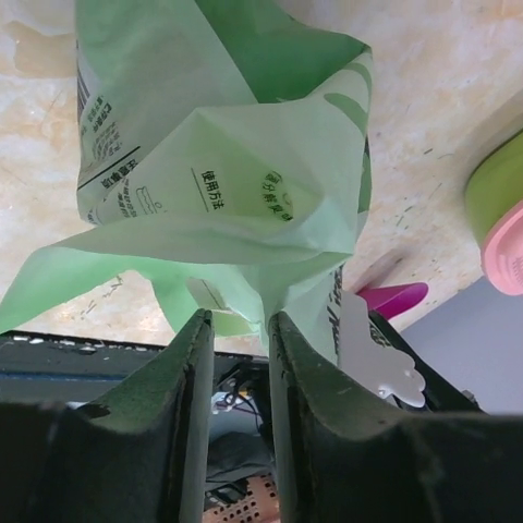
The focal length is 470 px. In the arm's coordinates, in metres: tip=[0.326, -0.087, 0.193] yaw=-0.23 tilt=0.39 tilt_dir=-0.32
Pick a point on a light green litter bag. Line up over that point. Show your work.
Light green litter bag: pixel (224, 190)
Where the gripper would land: (232, 305)
Error right in the image ~ 0.009 m
Error up in the image ~ 0.025 m
Image right, in the arm's axes = (cos(yaw), sin(yaw)) = (cos(-0.23), sin(-0.23)) = (0.974, -0.228)
Image up, in the arm's axes = (-sin(yaw), cos(yaw)) = (0.228, 0.974)
Move = error right * image right + error up * image up = 0.009 * (0.974, -0.228) + 0.025 * (0.228, 0.974) = (0.014, 0.022) m
Goal = tip + move = (0.326, -0.087) + (0.014, 0.022) = (0.340, -0.065) m
Length of the move = sqrt(0.014**2 + 0.022**2) = 0.026 m
Lined up already (within 0.02 m)? 0.026 >= 0.02, so no
